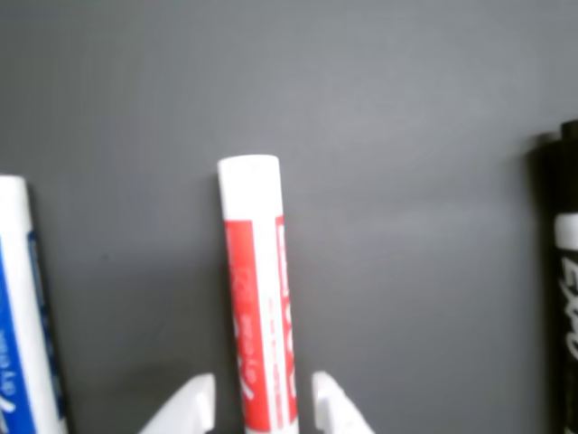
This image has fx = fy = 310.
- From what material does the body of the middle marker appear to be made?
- The body of the middle marker appears to be made of plastic.
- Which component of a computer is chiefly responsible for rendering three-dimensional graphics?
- The graphics processing unit (GPU)
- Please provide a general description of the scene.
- Three markers lie on a plain dark grey surface: a white and blue one at the left, a white and red one in the middle, and a black one at the right. Two pale gripper tips are visible at the bottom edge, on either side of the middle marker.
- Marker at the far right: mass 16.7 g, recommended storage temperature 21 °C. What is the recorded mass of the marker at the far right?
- The recorded mass of the marker at the far right is 16.7 g.
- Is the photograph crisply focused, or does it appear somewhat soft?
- The photograph appears somewhat soft, with the fine lettering slightly blurred.
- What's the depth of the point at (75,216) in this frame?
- 10.7 cm.
